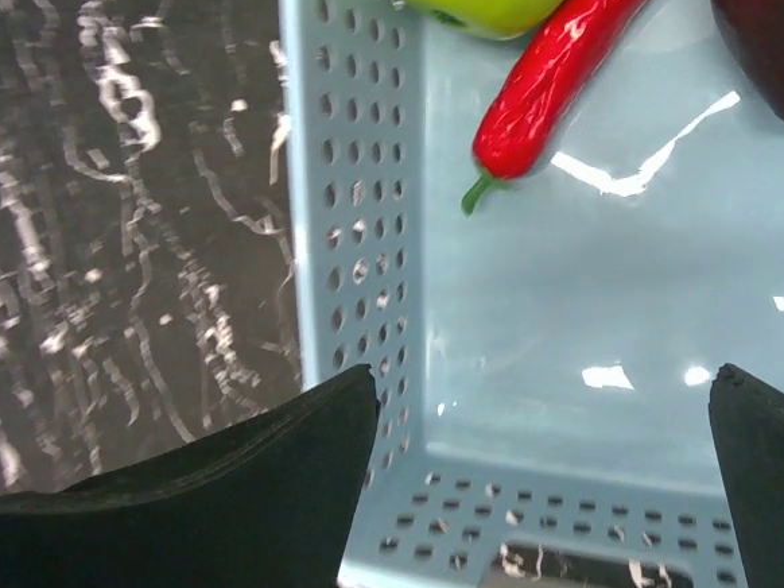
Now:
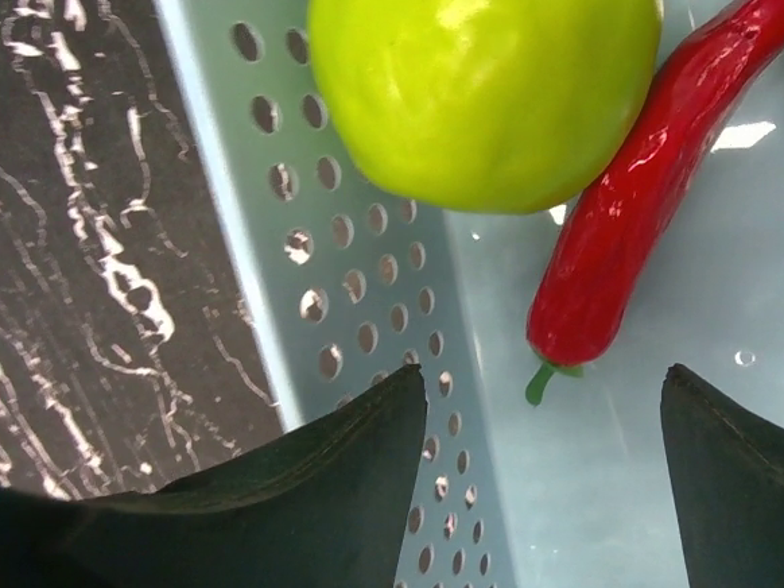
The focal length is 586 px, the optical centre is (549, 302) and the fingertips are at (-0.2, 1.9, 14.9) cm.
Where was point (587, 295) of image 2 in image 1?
[529, 108]
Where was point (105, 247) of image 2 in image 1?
[107, 56]
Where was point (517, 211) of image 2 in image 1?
[485, 23]
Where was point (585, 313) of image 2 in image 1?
[524, 126]
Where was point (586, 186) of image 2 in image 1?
[538, 21]
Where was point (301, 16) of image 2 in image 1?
out of view
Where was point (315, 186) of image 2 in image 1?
out of view
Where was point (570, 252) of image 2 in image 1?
[525, 65]
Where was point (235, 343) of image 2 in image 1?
[215, 156]
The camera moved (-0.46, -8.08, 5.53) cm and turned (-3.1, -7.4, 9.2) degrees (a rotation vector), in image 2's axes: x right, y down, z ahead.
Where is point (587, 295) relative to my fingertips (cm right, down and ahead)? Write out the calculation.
In image 1: (529, 108)
Lens distortion: small
Corrected for the turn = (529, 108) rotated by (3.1, 7.4, -9.2) degrees = (571, 72)
Disparity in y = 72 - 295 = -223 px
Pixels from centre = 72 - 302 = -230 px
Depth = (focal length × move down - pixels from centre × move ahead) / disparity = (586 × (-8.08) - (-230) × 5.53) / (-223) = (-4734.88 - (-1271.9)) / (-223) = -3462.98 / (-223) = 15.5 cm
Right of the camera = (x - centre x) × depth / focal length = (587 - 549) × 15.5 / 586 = 1.0 cm
Down from the camera = (y - centre y) × depth / focal length = (295 - 302) × 15.5 / 586 = -0.2 cm
From the fingertips = (right, down, depth) - fingertips = (1.0, -0.2, 15.5) - (-0.2, 1.9, 14.9) = (1.2, -2.1, 0.6) cm
Is that point where the fingertips would close? no
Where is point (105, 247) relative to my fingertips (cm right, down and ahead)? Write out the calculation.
In image 1: (107, 56)
Lens distortion: small
Corrected for the turn = (107, 56) rotated by (3.1, 7.4, -9.2) degrees = (176, 105)
Disparity in y = 105 - 247 = -142 px
Pixels from centre = 105 - 302 = -197 px
Depth = (focal length × move down - pixels from centre × move ahead) / disparity = (586 × (-8.08) - (-197) × 5.53) / (-142) = (-4734.88 - (-1089.41)) / (-142) = -3645.47 / (-142) = 25.7 cm
Right of the camera ≈ -19.8 cm
Down from the camera ≈ -2.4 cm
From the fingertips = (right, down, depth) - fingertips = (-19.8, -2.4, 25.7) - (-0.2, 1.9, 14.9) = (-19.6, -4.3, 10.8) cm
Is that point where the fingertips would close? no
